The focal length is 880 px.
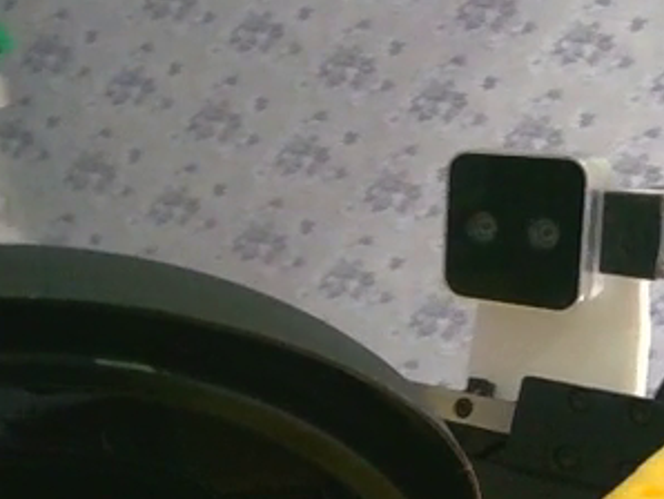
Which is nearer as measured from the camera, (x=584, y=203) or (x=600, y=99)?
(x=584, y=203)

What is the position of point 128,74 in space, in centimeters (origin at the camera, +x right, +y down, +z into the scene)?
(-18.3, -15.9, 81.9)

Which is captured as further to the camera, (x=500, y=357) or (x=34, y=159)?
(x=34, y=159)

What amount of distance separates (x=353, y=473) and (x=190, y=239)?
2.445 feet

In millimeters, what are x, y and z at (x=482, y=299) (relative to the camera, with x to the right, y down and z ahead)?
(42, 14, 241)

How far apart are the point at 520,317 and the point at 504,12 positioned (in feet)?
1.735

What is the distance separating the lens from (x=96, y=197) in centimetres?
83.4

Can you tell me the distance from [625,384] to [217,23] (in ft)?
2.061

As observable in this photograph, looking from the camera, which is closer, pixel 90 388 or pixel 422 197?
pixel 90 388

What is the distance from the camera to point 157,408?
8.6 cm

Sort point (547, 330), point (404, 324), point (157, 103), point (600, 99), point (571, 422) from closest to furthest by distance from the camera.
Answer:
point (571, 422)
point (547, 330)
point (600, 99)
point (404, 324)
point (157, 103)

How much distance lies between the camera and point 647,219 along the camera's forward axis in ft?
0.728

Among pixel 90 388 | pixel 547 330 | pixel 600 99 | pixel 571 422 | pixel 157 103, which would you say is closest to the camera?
pixel 90 388

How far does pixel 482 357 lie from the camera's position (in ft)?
0.845

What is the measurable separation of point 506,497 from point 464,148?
1.786 feet

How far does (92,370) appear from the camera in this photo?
69 millimetres

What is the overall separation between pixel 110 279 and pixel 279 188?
0.715 metres

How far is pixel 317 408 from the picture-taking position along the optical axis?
2.98 inches

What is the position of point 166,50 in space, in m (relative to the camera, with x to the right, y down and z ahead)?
(-0.147, -0.179, 0.808)

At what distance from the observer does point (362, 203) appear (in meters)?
0.766

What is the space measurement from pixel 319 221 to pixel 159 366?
0.707 metres

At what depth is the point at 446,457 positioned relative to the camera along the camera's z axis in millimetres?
80

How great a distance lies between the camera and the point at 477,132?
735 millimetres
